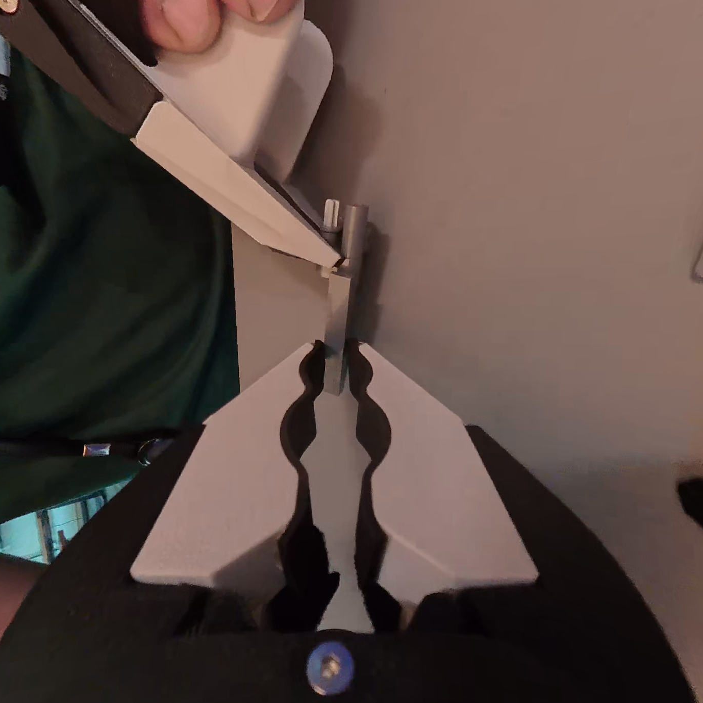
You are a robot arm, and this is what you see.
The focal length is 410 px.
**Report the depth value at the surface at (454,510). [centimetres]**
7.3

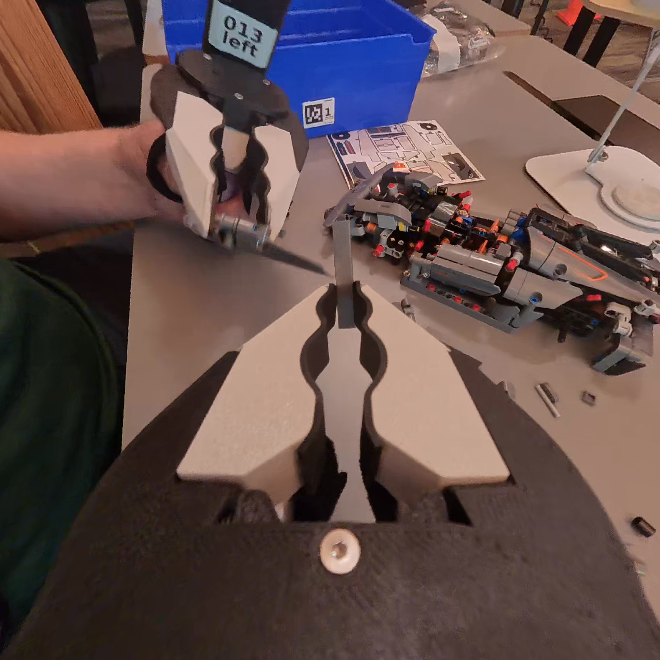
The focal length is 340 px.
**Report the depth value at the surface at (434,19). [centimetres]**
52.1

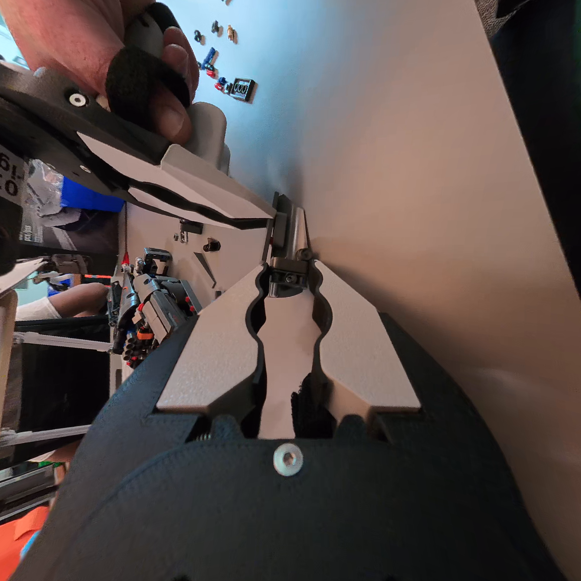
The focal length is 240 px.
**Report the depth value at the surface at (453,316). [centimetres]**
10.0

